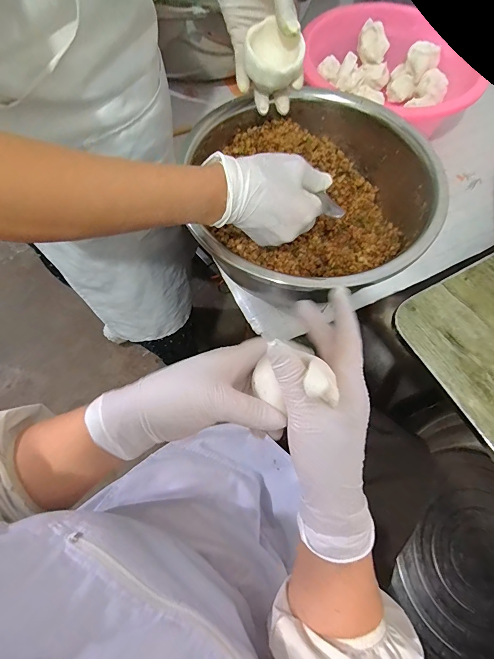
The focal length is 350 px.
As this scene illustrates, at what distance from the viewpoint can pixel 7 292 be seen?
127.2 cm

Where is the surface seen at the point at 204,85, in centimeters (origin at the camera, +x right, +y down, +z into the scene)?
(-7.6, -43.8, 63.5)

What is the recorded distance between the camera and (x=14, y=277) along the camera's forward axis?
1.29 m

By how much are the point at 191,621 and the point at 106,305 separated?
1.699 ft

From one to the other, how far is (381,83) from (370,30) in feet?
0.26

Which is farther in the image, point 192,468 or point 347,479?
point 192,468

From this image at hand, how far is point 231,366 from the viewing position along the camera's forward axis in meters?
0.26

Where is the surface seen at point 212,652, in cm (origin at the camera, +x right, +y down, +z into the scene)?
(-1.9, 17.8, 19.6)

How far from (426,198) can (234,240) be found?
22.2 centimetres

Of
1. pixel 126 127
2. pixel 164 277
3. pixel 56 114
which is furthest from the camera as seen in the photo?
pixel 164 277

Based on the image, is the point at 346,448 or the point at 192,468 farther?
the point at 192,468

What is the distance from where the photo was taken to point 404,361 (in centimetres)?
112.6

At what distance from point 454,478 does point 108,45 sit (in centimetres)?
122.3

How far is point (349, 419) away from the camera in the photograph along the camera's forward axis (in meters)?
0.23

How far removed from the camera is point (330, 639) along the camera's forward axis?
0.23 meters

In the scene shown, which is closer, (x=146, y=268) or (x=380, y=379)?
(x=146, y=268)

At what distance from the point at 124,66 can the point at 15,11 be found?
114 mm

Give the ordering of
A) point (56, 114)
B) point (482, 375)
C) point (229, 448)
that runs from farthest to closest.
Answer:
point (229, 448) → point (482, 375) → point (56, 114)

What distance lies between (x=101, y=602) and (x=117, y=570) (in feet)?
0.07

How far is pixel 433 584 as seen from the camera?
0.92 meters

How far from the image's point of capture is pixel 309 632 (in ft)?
0.79

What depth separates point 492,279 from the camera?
51.0 centimetres

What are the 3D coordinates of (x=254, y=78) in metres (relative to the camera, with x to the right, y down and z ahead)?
(0.008, -0.277, 0.390)
